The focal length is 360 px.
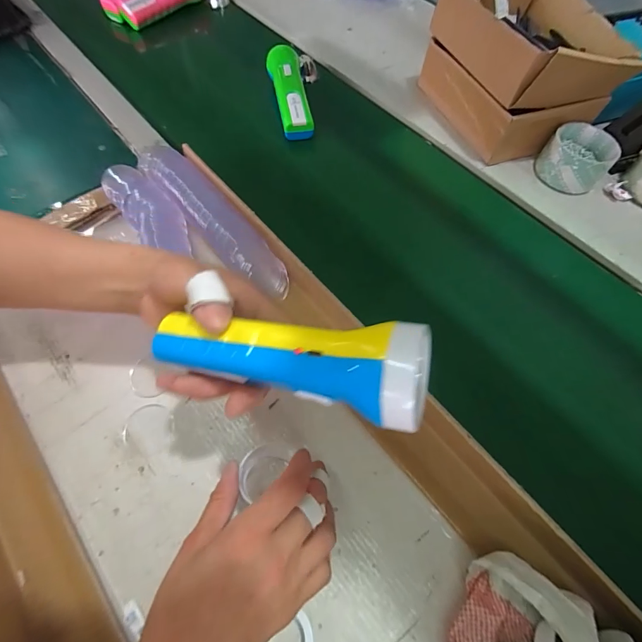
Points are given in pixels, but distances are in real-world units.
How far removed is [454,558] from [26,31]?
0.976 meters

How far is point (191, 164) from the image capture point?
41.5 cm

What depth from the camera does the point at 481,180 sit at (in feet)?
1.592

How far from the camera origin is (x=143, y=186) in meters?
0.419

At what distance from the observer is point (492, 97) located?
0.449 metres

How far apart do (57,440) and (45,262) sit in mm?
170

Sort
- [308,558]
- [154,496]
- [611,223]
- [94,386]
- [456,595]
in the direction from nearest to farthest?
[308,558] < [456,595] < [154,496] < [94,386] < [611,223]

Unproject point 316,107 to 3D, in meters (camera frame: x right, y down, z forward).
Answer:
(-0.007, -0.350, 0.574)

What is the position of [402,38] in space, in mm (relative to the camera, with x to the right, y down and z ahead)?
(148, -512, 625)

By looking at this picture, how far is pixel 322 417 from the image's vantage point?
34.1cm

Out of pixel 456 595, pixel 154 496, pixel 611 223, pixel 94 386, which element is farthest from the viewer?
pixel 611 223

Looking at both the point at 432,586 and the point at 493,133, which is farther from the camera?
the point at 493,133

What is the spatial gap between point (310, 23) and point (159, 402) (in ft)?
2.440

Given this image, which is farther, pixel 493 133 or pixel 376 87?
pixel 376 87

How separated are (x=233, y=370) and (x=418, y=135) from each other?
1.623ft

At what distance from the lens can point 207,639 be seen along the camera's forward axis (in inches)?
7.77

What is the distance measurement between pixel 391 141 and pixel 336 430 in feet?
1.397

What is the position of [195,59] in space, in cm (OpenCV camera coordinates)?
(-29.6, -62.0, 83.0)

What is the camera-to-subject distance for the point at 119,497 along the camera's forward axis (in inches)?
12.49

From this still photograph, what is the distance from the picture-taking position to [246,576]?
0.693 ft

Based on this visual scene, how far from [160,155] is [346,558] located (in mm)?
458

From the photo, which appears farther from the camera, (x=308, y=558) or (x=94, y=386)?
(x=94, y=386)

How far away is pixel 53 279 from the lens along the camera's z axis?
0.270 meters
